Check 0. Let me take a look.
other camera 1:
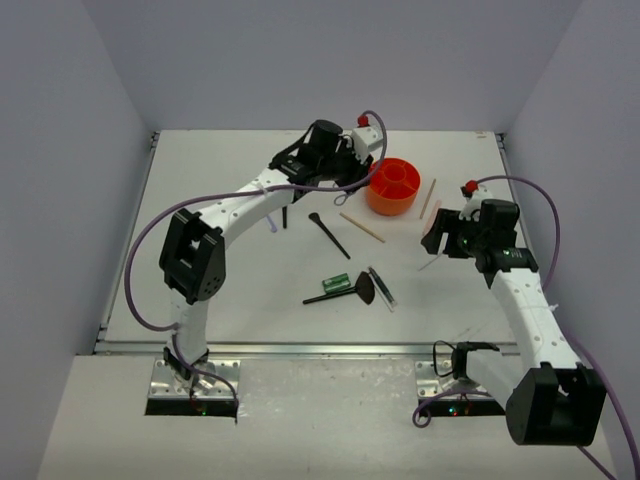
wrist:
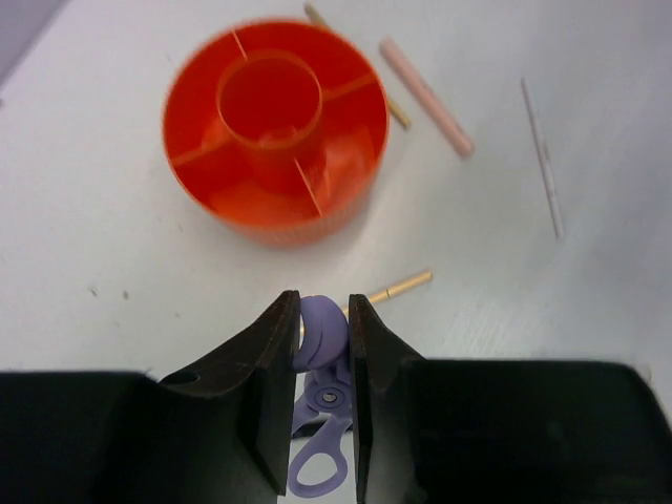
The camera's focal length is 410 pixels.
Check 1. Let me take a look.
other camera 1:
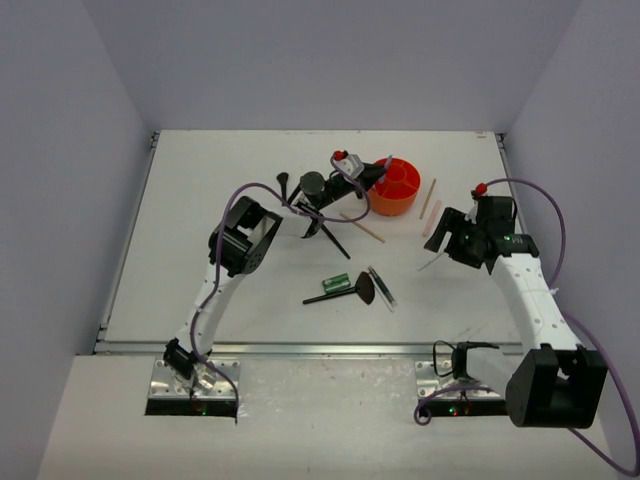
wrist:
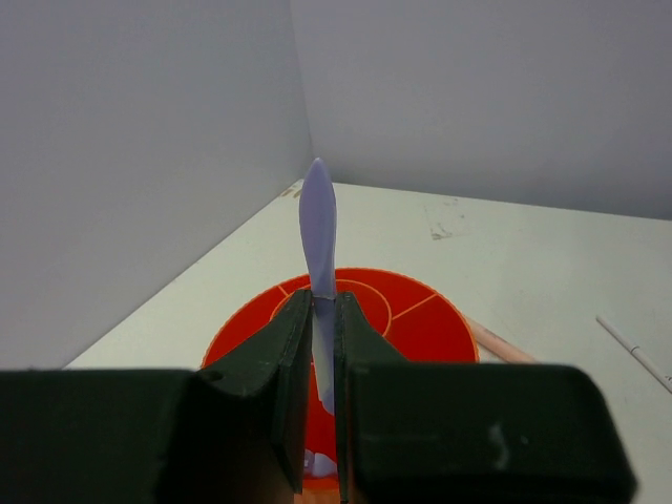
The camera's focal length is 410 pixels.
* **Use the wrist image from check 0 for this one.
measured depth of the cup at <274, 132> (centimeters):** 32.8
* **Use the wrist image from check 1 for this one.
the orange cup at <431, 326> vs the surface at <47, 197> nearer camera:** orange cup at <431, 326>
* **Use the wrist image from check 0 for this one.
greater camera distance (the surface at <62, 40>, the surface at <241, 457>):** surface at <62, 40>
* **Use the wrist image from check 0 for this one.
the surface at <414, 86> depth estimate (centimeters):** 39.7
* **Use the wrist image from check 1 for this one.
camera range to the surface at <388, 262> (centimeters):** 43.8
